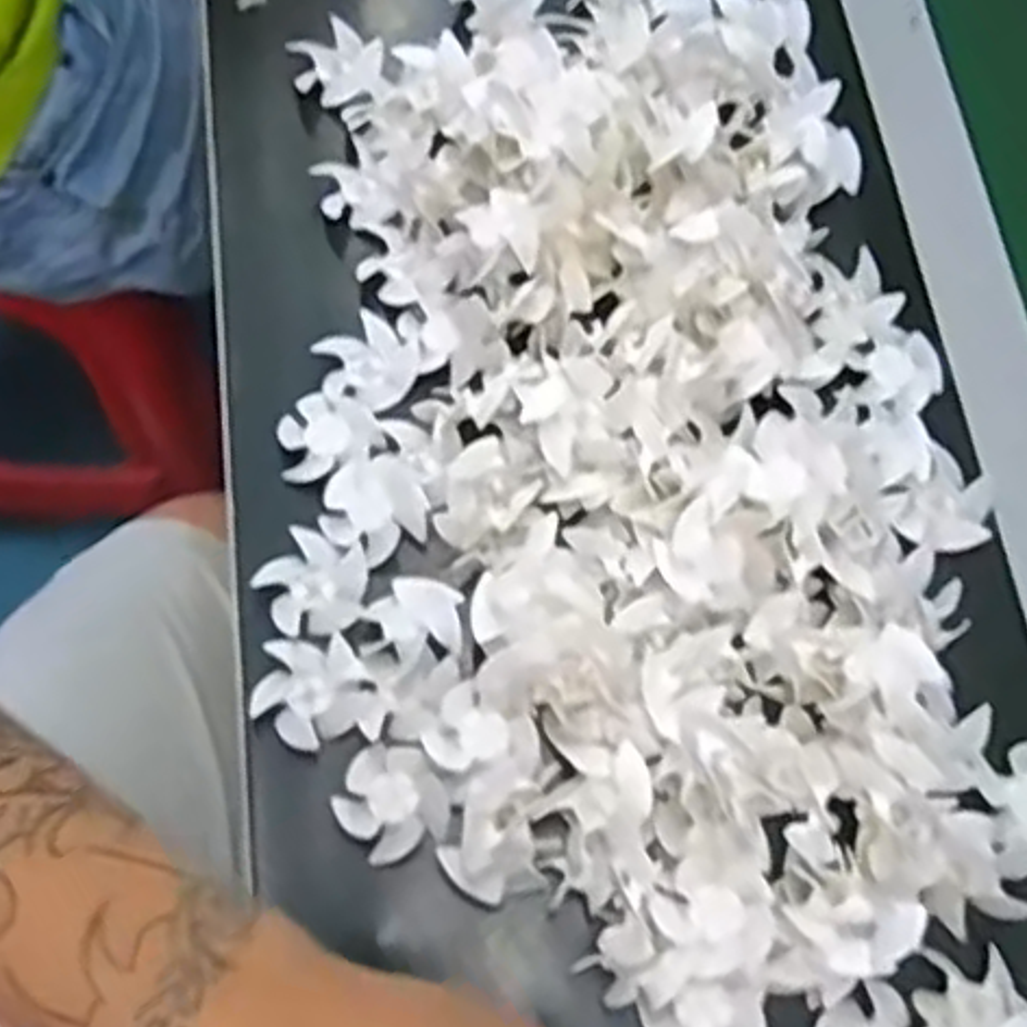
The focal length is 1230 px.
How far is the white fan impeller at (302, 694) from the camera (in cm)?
46.5
